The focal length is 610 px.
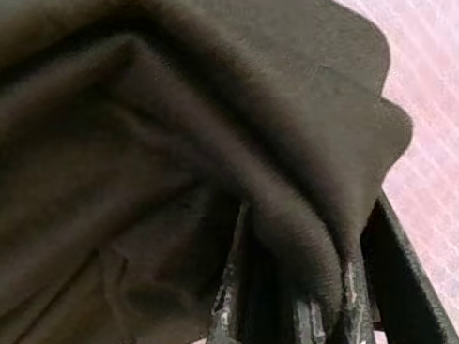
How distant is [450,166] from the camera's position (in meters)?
0.21

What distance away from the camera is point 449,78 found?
0.692 ft

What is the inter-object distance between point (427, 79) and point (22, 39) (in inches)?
5.37

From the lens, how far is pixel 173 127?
0.14 m

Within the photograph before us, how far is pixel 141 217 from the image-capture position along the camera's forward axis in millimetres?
150

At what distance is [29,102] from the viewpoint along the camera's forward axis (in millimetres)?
140

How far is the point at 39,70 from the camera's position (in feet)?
0.46

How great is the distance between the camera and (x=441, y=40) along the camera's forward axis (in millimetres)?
209

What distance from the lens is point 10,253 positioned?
0.476ft

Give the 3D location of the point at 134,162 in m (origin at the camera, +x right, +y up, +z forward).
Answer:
(-0.023, 0.002, 0.148)

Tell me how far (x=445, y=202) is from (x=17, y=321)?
144 mm

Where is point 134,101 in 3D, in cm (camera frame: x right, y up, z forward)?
(-2.2, 1.7, 14.4)

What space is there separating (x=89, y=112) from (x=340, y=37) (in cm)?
8.2

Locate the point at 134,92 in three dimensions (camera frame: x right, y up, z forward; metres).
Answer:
(-0.022, 0.019, 0.143)

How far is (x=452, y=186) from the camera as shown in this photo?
0.692ft
